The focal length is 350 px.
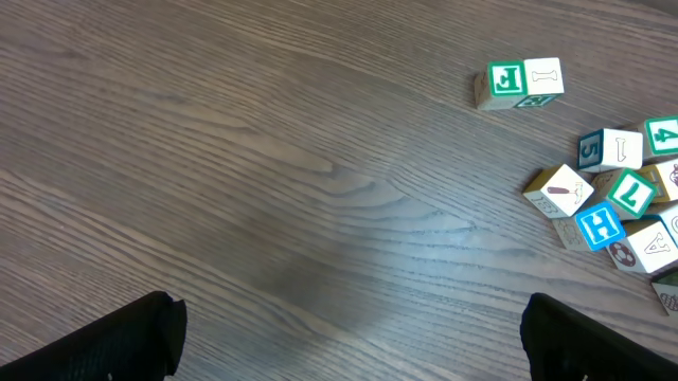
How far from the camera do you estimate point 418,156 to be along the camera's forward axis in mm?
302

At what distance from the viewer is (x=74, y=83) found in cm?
31.6

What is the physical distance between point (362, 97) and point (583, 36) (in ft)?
0.698

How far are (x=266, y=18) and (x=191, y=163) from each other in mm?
153

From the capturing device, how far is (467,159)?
0.301m

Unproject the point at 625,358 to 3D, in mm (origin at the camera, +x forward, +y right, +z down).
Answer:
(62, 51, 30)

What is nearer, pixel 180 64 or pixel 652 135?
pixel 652 135

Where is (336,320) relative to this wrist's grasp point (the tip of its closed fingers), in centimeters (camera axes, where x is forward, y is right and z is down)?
(18.8, -0.3, 7.3)

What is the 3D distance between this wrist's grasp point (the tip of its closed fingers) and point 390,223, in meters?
0.203

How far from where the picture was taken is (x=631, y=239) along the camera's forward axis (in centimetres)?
25.9

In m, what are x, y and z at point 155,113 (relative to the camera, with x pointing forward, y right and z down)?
(0.311, -0.169, -0.071)

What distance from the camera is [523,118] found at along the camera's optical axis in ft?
1.001

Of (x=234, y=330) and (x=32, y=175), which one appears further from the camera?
(x=32, y=175)

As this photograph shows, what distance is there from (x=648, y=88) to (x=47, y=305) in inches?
22.09

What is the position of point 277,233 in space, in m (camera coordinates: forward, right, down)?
(0.294, -0.054, 0.036)

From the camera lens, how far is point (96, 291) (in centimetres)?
29.0

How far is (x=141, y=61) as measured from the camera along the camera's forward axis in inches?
12.52

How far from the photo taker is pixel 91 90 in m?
0.315

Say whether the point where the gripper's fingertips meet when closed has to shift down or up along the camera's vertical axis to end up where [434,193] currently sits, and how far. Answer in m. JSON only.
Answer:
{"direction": "up", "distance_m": 0.032}

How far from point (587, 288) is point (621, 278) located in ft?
0.098

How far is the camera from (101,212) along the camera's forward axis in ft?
0.982

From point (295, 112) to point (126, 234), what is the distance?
181 millimetres

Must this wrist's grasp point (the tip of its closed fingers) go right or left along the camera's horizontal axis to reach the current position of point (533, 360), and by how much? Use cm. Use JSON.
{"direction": "right", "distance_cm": 5.1}

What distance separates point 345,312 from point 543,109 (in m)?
0.250

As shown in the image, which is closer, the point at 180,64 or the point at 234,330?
the point at 234,330
